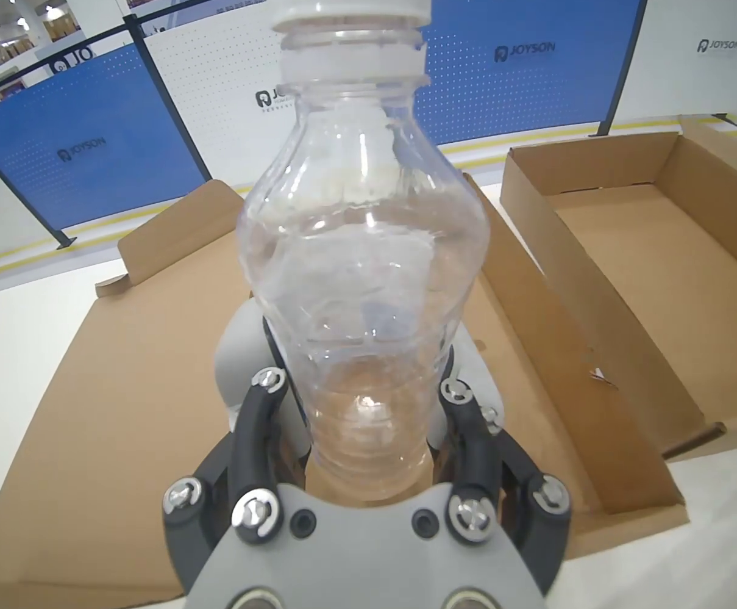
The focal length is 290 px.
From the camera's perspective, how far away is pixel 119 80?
1.61 meters

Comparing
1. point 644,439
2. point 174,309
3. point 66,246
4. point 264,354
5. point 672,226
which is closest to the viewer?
point 264,354

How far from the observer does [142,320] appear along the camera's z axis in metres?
0.29

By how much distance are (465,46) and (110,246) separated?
109.70 inches

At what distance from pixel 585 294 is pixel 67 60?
2.77 m

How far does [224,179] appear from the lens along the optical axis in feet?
6.96

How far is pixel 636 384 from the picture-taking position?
0.590 feet

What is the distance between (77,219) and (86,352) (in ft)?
9.55

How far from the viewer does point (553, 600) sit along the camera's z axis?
0.459 ft

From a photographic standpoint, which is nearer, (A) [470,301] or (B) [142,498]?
(B) [142,498]

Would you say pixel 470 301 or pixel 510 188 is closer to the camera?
pixel 470 301

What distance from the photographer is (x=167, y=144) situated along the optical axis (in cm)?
190.2

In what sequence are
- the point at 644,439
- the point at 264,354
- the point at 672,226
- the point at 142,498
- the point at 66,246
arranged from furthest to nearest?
1. the point at 66,246
2. the point at 672,226
3. the point at 142,498
4. the point at 644,439
5. the point at 264,354

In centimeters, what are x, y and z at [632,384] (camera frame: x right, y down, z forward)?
(17.4, 5.2, 18.3)

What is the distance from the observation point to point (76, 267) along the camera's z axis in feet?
6.61

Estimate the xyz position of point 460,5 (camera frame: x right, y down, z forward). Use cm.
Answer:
(50.2, -163.1, 154.6)

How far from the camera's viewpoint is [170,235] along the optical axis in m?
0.32

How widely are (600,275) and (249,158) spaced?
231.4 centimetres

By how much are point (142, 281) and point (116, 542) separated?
0.28 m

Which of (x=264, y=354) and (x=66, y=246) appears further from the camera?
(x=66, y=246)

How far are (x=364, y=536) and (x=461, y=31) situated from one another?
2.31m

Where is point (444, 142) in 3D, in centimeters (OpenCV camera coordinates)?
(54.3, -115.3, 210.0)

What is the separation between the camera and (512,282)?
0.806 feet
